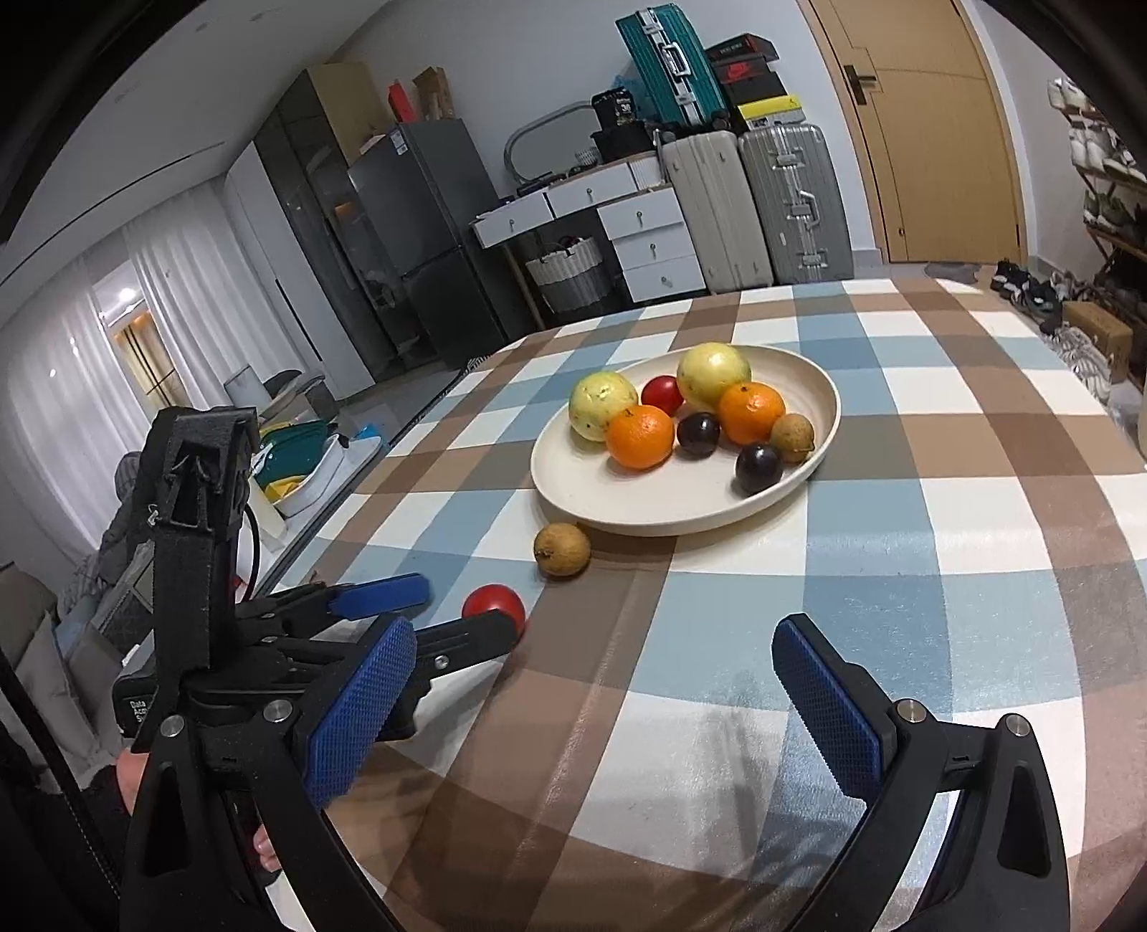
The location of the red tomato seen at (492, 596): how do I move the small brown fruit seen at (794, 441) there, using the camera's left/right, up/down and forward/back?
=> left 15.4 centimetres; down 7.6 centimetres; back 1.5 centimetres
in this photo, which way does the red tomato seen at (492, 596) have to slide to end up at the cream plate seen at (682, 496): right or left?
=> right
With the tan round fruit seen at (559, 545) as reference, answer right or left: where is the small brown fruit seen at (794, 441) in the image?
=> right
